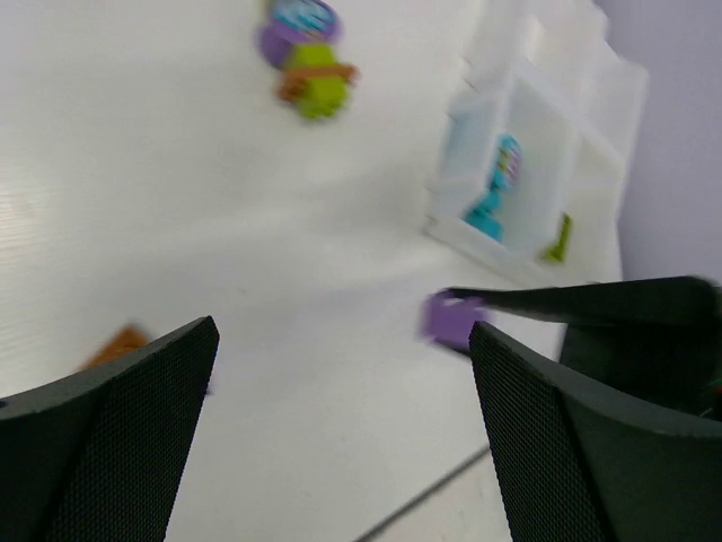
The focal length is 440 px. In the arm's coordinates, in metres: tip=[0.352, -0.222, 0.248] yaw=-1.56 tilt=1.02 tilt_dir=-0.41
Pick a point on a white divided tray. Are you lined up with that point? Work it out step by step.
White divided tray: at (547, 81)
Where the gripper would land if it went straight down: (187, 296)
Error right in the image ≈ 0.333 m
Error up in the image ≈ 0.222 m
Image right, in the arm's axes = (cos(yaw), sin(yaw)) = (cos(-1.56), sin(-1.56)) = (0.011, -1.000)
Image up, in the arm's axes = (-sin(yaw), cos(yaw)) = (1.000, 0.011)
Move = error right × image right + error up × image up = 0.333 × (0.011, -1.000) + 0.222 × (1.000, 0.011) = (0.226, -0.331) m
Goal = tip + move = (0.352, -0.222) + (0.226, -0.331) = (0.578, -0.553) m
Length of the move = √(0.226² + (-0.331)²) = 0.401 m
Lined up (within 0.02 m)? 0.401 ≥ 0.02, so no
